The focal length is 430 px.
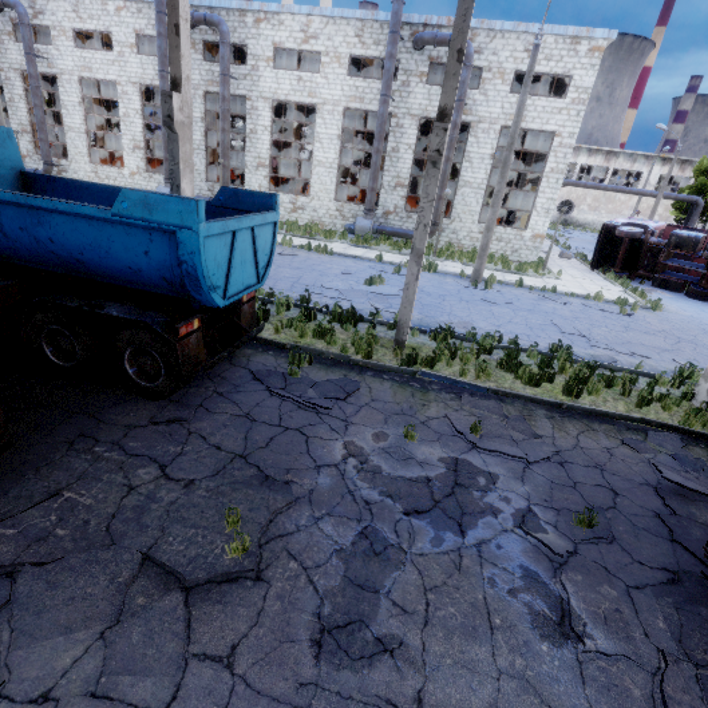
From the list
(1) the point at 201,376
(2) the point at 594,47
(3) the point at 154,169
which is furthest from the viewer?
(3) the point at 154,169

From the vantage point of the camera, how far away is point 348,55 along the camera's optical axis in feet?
81.6

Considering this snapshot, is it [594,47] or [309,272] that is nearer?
[309,272]

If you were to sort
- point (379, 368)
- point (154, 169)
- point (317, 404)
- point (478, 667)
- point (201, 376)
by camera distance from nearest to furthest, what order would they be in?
point (478, 667) → point (317, 404) → point (201, 376) → point (379, 368) → point (154, 169)

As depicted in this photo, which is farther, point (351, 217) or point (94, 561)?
point (351, 217)

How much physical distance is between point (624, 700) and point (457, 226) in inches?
1013

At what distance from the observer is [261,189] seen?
28544 millimetres

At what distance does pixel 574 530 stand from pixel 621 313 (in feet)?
47.9

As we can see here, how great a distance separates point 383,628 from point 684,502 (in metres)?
5.28

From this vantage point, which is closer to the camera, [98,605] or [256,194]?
[98,605]

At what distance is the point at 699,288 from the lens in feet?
73.0

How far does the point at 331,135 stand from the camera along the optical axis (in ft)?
86.9

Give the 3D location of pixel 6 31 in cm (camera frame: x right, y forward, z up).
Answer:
(-2268, 2857, 2091)

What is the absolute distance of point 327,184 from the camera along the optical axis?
90.3ft

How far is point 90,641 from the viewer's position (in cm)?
350

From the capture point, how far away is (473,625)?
413 centimetres

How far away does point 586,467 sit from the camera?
6979mm

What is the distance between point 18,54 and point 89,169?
25.4 feet

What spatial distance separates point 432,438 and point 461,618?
128 inches

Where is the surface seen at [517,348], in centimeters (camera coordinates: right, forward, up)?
(437, 1161, 11)

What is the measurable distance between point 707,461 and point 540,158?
3013cm

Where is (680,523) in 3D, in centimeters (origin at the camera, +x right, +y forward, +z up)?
(454, 594, -238)

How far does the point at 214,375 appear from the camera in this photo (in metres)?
8.17
